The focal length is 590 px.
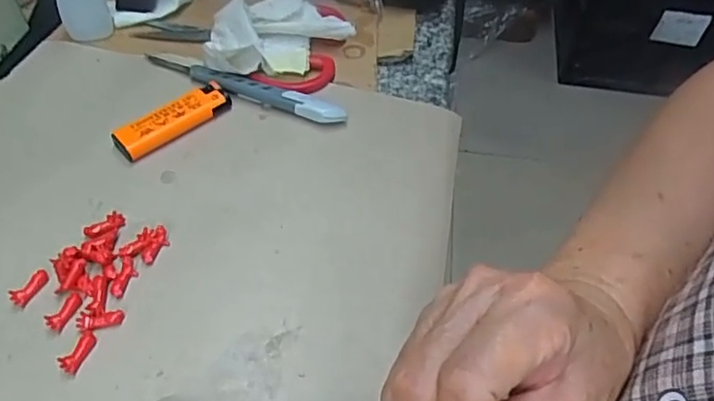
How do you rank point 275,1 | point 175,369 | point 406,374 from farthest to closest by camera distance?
point 275,1, point 175,369, point 406,374

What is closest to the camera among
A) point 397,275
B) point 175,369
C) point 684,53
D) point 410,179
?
point 175,369

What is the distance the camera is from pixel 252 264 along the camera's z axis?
1.119 feet

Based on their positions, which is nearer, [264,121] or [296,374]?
[296,374]

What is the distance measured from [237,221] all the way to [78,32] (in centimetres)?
22.5

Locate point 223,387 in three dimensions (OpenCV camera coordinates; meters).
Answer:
(-0.068, 0.095, 0.297)

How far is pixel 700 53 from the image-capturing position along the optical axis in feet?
4.872

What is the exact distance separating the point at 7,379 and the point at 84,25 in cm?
27.8

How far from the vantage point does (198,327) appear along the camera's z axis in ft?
1.036

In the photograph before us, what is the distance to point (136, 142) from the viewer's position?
14.76 inches

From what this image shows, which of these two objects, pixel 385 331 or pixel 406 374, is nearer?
pixel 406 374

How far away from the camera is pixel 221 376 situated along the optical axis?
0.301 m

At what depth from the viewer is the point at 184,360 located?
305 mm

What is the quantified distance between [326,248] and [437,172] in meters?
0.097

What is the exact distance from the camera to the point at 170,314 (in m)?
0.320

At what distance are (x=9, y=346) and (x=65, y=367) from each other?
0.128 ft

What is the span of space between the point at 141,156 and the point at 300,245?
12.1cm

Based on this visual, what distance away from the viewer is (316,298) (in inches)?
13.05

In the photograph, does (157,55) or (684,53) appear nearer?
(157,55)

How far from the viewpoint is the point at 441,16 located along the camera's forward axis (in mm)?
510

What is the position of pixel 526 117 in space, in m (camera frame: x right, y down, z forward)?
(0.464, -0.226, 1.624)

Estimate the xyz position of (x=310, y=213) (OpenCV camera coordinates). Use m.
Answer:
(-0.029, 0.008, 0.364)

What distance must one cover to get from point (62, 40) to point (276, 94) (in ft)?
0.626
